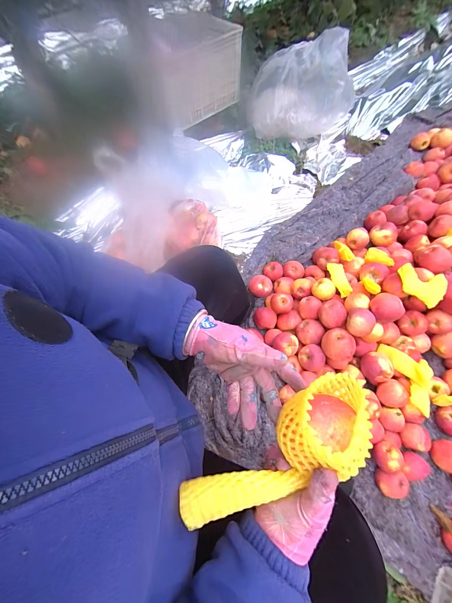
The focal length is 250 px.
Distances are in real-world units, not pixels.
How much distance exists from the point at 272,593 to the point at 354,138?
1729 mm

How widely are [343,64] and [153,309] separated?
4.675ft

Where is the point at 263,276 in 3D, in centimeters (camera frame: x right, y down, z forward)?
(13.7, -9.1, 90.8)

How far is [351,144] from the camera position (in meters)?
1.31

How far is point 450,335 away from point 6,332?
106.6 centimetres

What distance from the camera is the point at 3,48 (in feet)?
5.85

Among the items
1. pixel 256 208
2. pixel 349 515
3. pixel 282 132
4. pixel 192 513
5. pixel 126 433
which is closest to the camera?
pixel 126 433

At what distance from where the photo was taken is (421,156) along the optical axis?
1.30 meters

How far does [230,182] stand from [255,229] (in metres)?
0.26

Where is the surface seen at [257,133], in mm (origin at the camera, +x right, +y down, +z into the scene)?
(166, -879, 1308)

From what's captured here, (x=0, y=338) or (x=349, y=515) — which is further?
(x=349, y=515)

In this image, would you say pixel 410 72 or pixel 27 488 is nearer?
pixel 27 488

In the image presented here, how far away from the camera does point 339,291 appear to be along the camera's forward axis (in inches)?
31.50

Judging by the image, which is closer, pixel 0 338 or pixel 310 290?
pixel 0 338

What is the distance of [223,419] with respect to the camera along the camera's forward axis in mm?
764

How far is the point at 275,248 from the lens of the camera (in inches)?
40.95

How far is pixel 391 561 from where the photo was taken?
0.60 m

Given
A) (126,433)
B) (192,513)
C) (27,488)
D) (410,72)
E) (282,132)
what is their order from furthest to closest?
(410,72)
(282,132)
(192,513)
(126,433)
(27,488)

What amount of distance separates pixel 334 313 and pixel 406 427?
15.24 inches

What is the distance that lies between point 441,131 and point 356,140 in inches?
15.73

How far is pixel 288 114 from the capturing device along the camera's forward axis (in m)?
1.21

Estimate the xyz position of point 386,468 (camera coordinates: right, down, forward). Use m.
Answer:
(0.418, 0.435, 0.653)

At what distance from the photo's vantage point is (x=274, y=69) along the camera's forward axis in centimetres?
119.8
